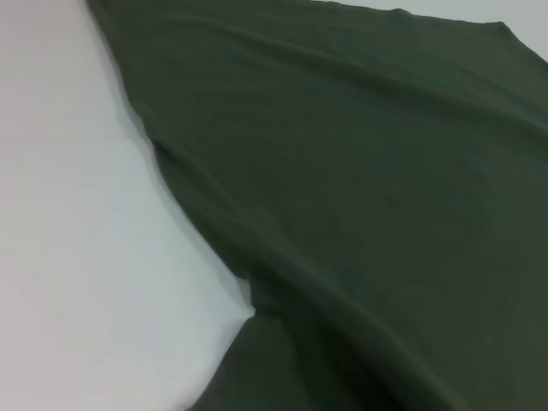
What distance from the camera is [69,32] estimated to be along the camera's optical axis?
0.453 m

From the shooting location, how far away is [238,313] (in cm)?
27.6

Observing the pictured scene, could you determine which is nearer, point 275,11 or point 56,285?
point 56,285

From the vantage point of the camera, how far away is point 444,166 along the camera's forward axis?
0.433 metres

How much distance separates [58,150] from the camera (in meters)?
0.338

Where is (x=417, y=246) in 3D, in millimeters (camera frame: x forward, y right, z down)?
(350, 86, 25)

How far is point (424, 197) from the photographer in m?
0.394

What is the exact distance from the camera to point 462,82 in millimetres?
567

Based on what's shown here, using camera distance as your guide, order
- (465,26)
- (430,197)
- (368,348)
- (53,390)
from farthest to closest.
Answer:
(465,26) → (430,197) → (368,348) → (53,390)

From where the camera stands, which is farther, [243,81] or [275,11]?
[275,11]

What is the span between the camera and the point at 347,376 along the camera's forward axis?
0.251m

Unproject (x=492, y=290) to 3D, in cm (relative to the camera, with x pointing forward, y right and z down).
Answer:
(33.4, 12.5, 4.9)

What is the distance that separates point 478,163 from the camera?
0.450 metres

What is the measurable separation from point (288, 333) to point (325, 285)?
28 millimetres

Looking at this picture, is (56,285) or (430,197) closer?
(56,285)

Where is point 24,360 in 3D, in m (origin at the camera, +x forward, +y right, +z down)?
(0.231, -0.097, 0.061)

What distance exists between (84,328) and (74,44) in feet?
0.868

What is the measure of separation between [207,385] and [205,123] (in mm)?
204

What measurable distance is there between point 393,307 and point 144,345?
12.9 cm

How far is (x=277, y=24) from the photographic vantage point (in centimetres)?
56.5

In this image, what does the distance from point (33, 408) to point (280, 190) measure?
19.0 cm

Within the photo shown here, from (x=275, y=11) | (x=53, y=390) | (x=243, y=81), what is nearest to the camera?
(x=53, y=390)

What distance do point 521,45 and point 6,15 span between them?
55.9cm
